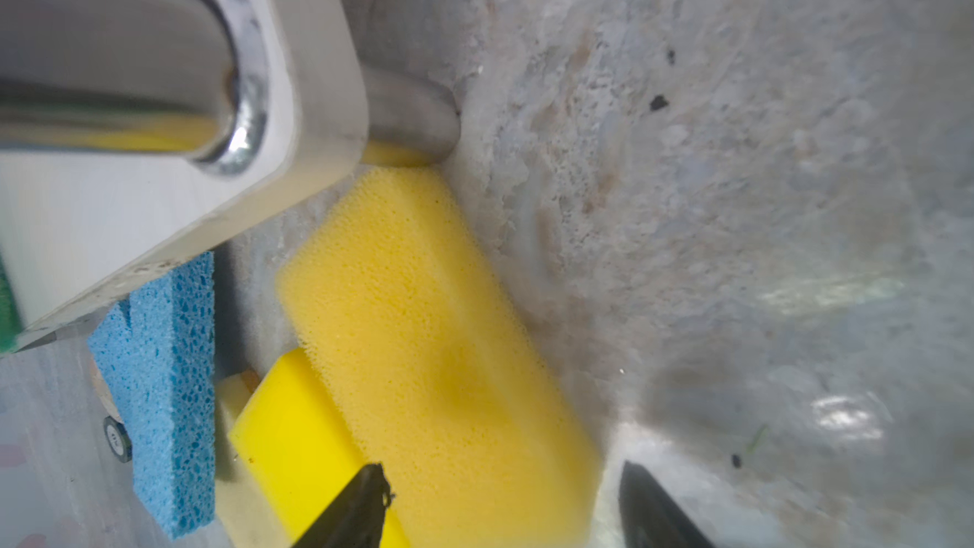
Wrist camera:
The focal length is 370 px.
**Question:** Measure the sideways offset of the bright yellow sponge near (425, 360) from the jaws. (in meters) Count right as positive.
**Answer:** -0.021

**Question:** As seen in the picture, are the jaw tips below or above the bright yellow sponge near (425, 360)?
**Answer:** below

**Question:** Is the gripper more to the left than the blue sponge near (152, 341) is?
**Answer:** no

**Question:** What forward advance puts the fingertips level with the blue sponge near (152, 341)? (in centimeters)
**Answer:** 8.6

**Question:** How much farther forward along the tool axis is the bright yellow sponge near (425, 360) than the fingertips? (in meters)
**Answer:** 0.024

